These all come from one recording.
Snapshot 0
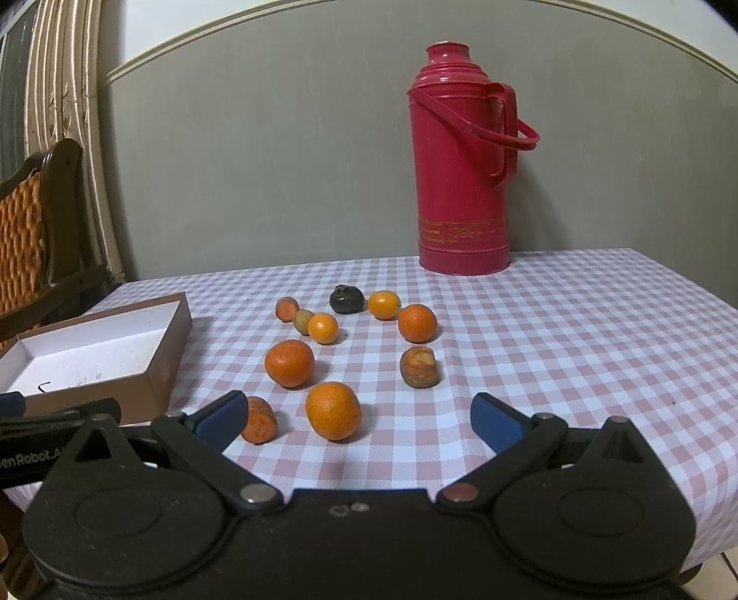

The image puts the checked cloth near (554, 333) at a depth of 31.2 centimeters.
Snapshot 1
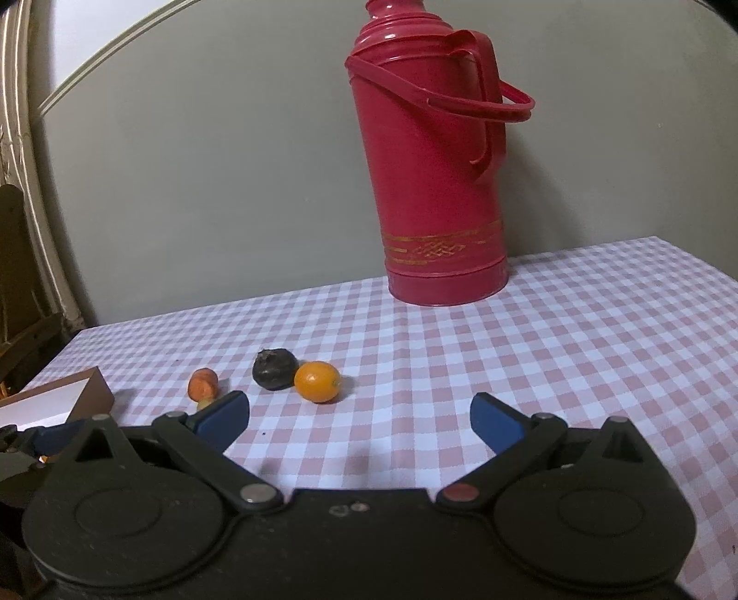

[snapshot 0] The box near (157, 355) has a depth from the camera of 26.6 centimeters.
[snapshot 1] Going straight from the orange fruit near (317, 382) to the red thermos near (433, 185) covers 21.5 centimeters.
